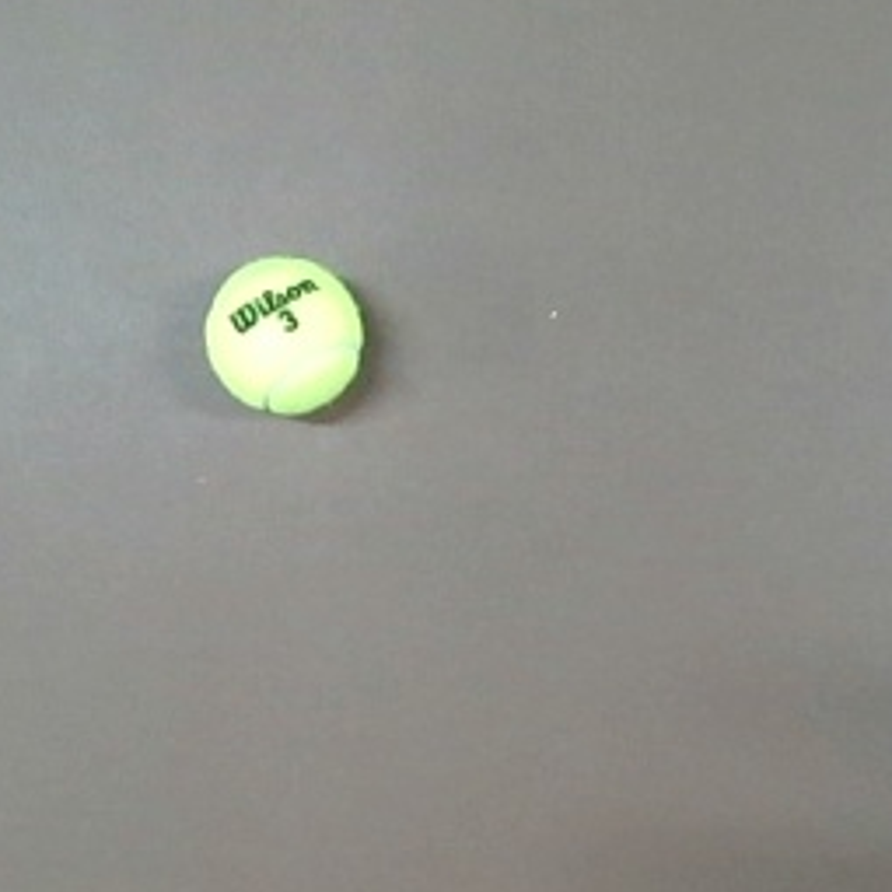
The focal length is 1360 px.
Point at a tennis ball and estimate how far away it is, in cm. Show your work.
Position in the image: (281, 320)
Edge pixels: (204, 335), (362, 335)
Apparent size = 362 - 204 = 158 px
Actual size ≈ 6.8 cm
Depth = focal length * actual size / apparent size = 1360 * 6.8 / 158 = 58.5 cm
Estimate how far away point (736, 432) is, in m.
0.641
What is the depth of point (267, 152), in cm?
62.8
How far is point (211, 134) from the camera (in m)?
0.627
